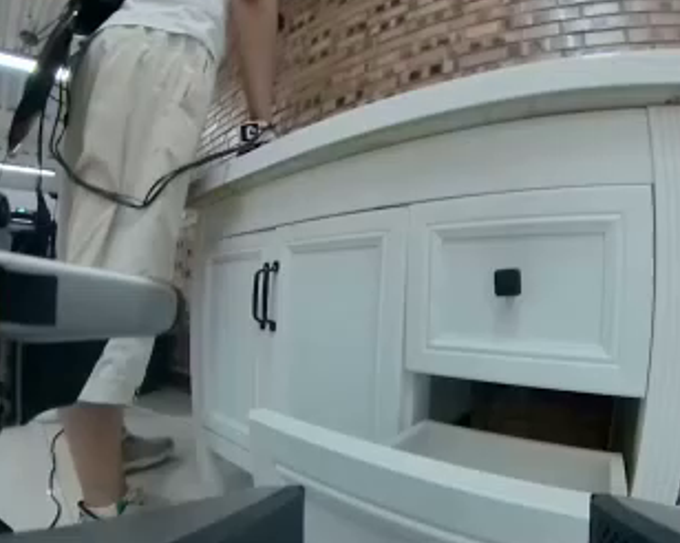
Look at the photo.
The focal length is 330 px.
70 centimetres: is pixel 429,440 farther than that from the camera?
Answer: Nope
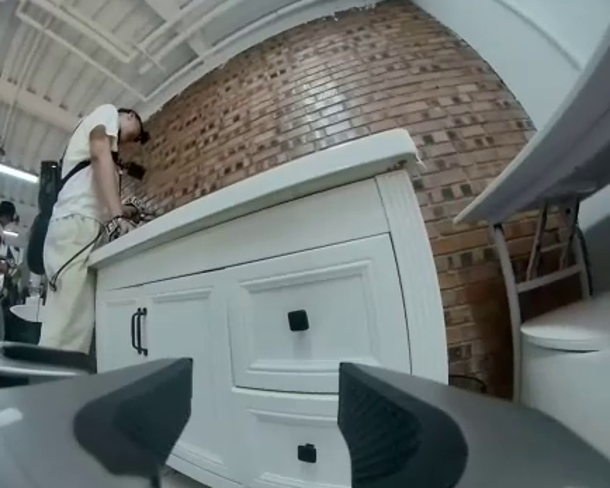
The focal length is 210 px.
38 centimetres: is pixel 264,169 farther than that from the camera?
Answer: Yep
